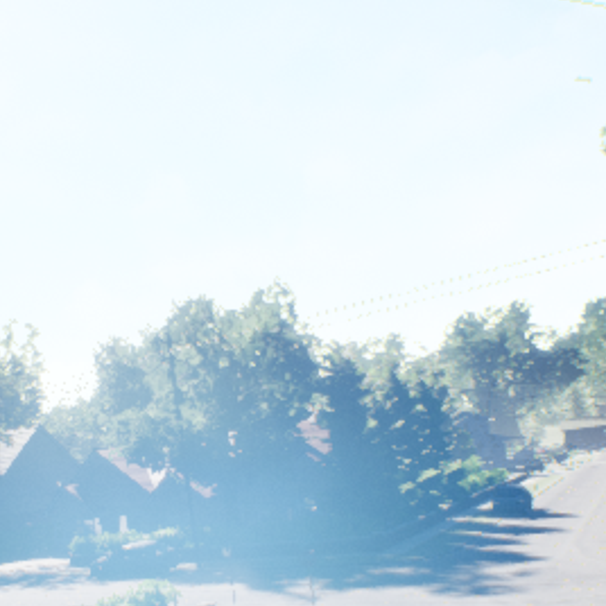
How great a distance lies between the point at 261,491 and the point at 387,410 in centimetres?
977

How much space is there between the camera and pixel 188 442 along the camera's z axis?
35.2 metres

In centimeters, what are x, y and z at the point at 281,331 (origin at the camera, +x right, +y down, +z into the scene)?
(-135, 177, 3946)

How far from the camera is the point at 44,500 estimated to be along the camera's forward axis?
60686 mm

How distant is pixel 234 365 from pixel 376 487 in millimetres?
9593

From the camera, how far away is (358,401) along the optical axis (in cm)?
3927

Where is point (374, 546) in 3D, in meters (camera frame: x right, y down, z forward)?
(3.32, 11.66, 34.20)

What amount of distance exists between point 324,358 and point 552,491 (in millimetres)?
28363

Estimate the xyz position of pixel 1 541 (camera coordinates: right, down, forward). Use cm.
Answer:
(-2330, 1845, 5079)

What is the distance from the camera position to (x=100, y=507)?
5167cm

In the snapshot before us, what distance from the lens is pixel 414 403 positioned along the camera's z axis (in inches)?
1814

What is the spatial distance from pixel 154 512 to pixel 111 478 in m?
4.64

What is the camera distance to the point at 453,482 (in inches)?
2008

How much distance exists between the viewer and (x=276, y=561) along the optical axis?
111 feet

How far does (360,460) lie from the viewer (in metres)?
37.5

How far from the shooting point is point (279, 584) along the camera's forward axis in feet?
90.9
